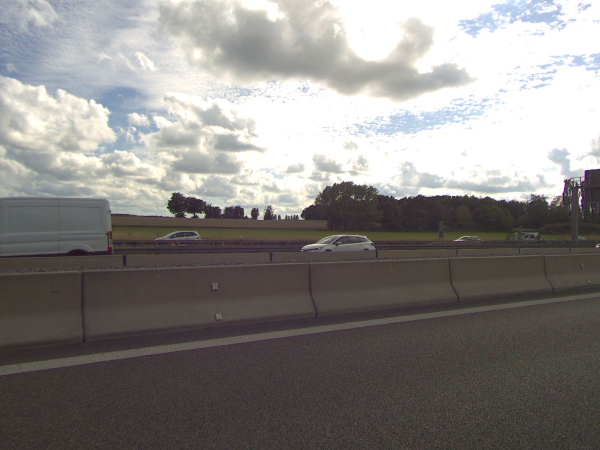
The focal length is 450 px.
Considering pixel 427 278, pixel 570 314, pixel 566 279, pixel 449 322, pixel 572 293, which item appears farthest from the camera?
pixel 566 279

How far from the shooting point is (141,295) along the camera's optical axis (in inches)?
229

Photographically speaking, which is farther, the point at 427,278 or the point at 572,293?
the point at 572,293

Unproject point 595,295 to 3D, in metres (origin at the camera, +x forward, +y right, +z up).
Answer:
(10.14, 6.30, -1.44)

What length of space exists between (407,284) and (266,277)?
3.12 metres

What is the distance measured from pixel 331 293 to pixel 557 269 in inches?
286

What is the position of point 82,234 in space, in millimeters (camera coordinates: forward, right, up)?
(13220, -6671, -280)

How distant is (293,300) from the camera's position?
279 inches

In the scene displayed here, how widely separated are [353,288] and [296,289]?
119 centimetres

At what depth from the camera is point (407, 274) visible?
8.70m

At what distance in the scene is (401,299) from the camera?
8.42m

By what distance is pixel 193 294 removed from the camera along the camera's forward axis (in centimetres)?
625

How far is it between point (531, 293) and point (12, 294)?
9.78 m

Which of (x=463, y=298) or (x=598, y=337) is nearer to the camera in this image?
(x=598, y=337)

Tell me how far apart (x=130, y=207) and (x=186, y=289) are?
8.99 m

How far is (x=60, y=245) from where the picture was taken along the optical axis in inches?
507

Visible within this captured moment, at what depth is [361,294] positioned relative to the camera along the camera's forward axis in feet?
26.0

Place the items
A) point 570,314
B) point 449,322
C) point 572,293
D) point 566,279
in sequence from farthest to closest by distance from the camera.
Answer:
point 566,279 > point 572,293 > point 570,314 > point 449,322

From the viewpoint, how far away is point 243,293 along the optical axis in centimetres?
667

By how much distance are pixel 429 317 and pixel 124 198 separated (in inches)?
412

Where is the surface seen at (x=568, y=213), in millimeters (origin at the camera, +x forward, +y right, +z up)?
(53282, 30297, 1249)

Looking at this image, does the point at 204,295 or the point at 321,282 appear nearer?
the point at 204,295

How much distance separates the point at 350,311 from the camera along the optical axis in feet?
24.6
